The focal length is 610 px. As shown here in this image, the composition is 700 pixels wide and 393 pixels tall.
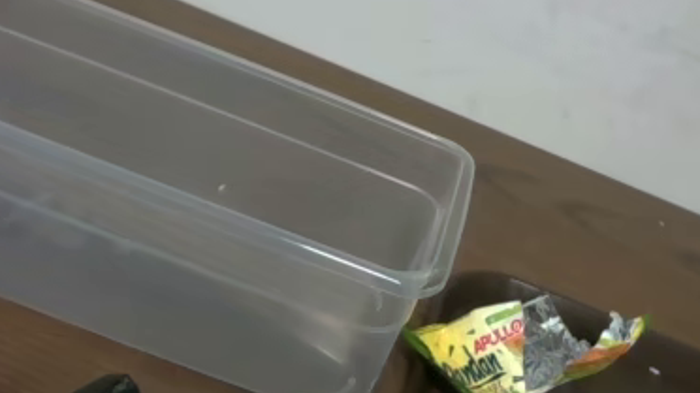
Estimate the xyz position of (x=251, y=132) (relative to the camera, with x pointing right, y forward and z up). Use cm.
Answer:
(-5.6, 36.7, 3.7)

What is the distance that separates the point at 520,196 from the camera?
0.506 meters

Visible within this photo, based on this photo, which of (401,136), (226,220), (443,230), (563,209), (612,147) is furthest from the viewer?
(612,147)

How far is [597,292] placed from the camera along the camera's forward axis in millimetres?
419

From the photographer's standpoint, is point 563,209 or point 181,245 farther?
point 563,209

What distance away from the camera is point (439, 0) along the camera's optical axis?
22.73 inches

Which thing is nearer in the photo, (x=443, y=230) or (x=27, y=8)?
(x=443, y=230)

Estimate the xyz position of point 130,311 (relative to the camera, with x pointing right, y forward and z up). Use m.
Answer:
(-0.095, 0.285, -0.050)

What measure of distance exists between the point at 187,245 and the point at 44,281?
0.266 ft

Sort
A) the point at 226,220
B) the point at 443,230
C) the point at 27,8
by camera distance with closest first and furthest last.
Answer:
the point at 226,220
the point at 443,230
the point at 27,8

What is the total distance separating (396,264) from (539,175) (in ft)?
0.824

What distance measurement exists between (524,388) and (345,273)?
13.8 cm

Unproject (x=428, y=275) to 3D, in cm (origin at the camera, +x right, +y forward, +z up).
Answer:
(3.1, 23.6, -3.1)

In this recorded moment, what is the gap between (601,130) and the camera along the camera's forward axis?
57.4 cm

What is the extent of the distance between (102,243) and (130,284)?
2.3cm

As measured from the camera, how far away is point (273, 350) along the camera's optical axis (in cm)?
27.2

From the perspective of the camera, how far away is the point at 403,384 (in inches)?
12.03

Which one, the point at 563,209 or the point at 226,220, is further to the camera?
the point at 563,209

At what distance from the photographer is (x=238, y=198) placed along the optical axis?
390mm

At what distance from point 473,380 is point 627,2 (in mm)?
391

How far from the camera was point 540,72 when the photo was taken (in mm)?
571

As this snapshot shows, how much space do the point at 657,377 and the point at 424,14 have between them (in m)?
0.390

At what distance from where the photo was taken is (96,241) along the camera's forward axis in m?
0.263
